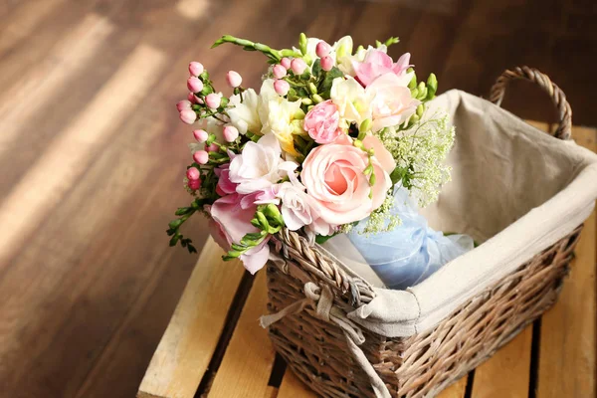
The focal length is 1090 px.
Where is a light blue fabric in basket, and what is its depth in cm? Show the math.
Position in the image: (407, 246)
Opposite edges: (352, 244), (473, 247)
Apparent size = √((473 − 352)² + (247 − 244)²) = 121 px
Physical size ≈ 11.4 cm
Distance = focal length × physical size / apparent size = 1090 × 11.4 / 121 = 102.7 cm
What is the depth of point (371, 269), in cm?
101.6
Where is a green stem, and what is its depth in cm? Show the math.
Position in the image: (249, 46)
Opposite edges: (218, 39), (281, 55)
Apparent size = √((281 − 218)² + (55 − 39)²) = 65 px
Physical size ≈ 5.4 cm
Distance = focal length × physical size / apparent size = 1090 × 5.4 / 65 = 90.6 cm
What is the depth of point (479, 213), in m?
1.19
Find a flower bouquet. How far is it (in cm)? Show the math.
Position in the image: (312, 147)
Opposite edges: (185, 177), (448, 117)
Apparent size = √((448 − 185)² + (177 − 117)²) = 270 px
Physical size ≈ 22.3 cm
Distance = focal length × physical size / apparent size = 1090 × 22.3 / 270 = 90.0 cm
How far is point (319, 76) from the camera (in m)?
0.92
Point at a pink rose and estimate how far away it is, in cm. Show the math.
Position in the image: (344, 182)
Opposite edges: (302, 170), (385, 193)
Apparent size = √((385 − 302)² + (193 − 170)²) = 86 px
Physical size ≈ 6.9 cm
Distance = focal length × physical size / apparent size = 1090 × 6.9 / 86 = 87.5 cm
